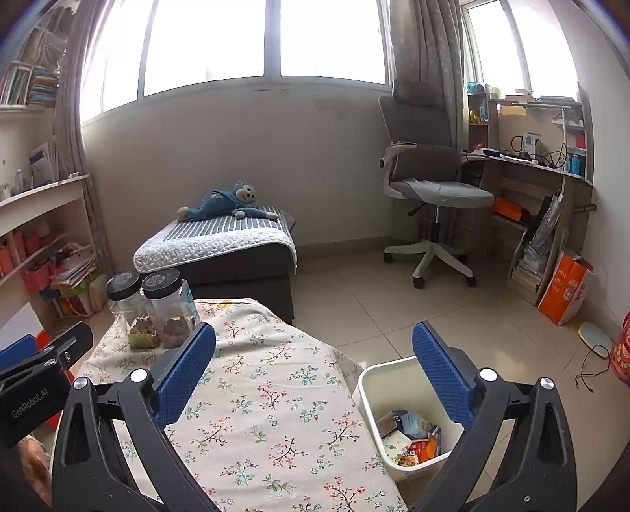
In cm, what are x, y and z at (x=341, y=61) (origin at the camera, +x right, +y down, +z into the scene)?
(16.4, -120.1, 113.0)

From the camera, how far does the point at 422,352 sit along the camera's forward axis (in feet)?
0.33

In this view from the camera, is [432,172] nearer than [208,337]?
No

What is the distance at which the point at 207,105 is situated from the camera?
103.2cm

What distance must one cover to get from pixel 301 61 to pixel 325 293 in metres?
1.32

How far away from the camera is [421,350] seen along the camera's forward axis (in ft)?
0.33

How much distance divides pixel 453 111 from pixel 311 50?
3.133ft

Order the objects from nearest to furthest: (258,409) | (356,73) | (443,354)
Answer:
(443,354) < (258,409) < (356,73)

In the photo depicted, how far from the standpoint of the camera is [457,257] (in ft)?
4.52

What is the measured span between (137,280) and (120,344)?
0.20m

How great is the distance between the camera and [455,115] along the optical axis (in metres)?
1.16

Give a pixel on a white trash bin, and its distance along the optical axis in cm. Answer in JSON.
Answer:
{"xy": [374, 398], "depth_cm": 42.2}

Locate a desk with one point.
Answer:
[532,169]

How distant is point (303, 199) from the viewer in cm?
137.6

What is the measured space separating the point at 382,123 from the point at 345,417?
1.51 metres

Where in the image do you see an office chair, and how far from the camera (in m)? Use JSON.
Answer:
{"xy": [429, 189], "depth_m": 0.947}

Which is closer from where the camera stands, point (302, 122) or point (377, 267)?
point (302, 122)

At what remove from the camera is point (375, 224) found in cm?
154.7

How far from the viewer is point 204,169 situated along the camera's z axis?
3.819ft

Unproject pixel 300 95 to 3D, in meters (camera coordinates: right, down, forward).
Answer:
(-0.084, -0.901, 1.139)
